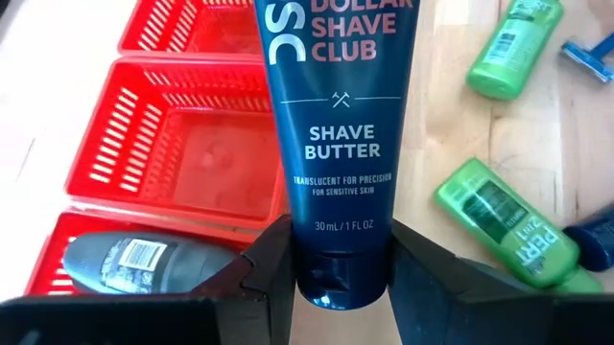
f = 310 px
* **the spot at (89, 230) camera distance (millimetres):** 210
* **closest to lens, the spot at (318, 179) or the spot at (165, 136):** spot at (318, 179)
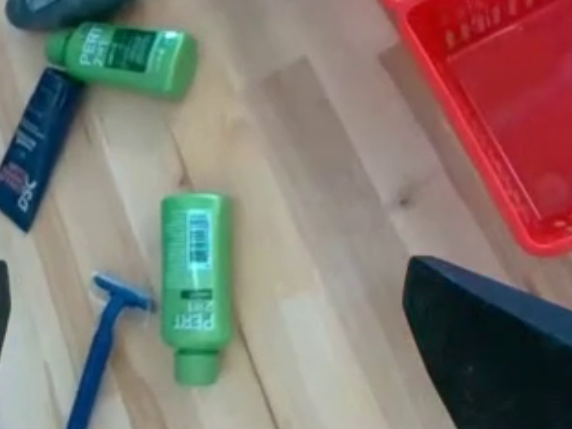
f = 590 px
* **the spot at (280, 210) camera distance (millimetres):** 321
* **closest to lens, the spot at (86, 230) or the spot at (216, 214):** spot at (216, 214)
